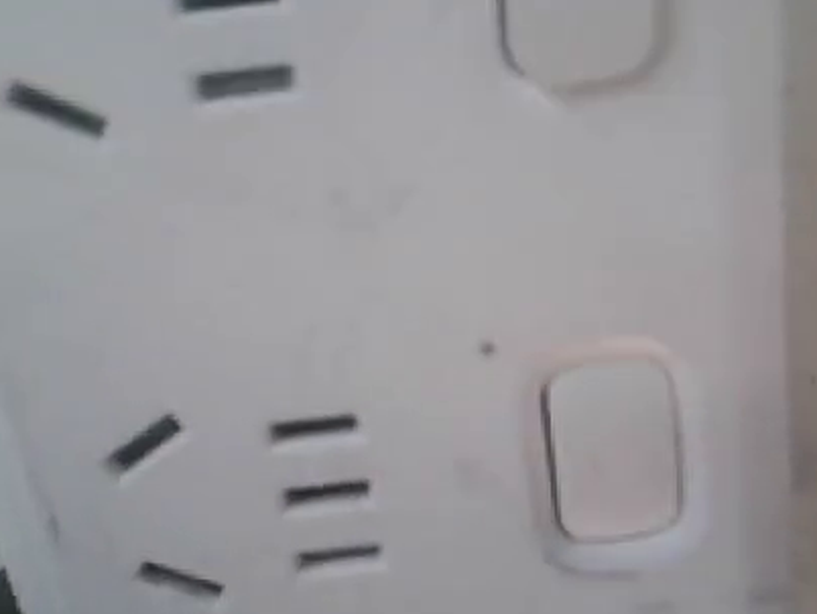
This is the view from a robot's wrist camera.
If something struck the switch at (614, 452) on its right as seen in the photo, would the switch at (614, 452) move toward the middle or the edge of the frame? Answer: The middle.
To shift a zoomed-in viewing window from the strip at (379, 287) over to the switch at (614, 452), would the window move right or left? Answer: Right.
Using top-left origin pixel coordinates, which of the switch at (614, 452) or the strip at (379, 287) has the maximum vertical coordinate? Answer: The switch.
